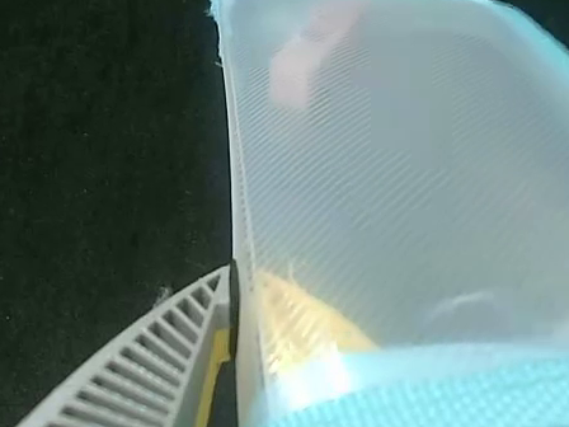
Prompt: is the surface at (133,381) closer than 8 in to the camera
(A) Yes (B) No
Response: A

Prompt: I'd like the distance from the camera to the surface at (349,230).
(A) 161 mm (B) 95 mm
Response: A

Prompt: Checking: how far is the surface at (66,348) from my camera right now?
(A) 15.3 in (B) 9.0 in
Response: B

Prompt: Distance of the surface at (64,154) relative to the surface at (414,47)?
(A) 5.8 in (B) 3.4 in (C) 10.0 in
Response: A

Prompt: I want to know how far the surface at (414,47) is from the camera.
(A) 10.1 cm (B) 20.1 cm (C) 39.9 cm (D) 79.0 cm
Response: B

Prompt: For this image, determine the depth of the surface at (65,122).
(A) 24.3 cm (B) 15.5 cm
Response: A

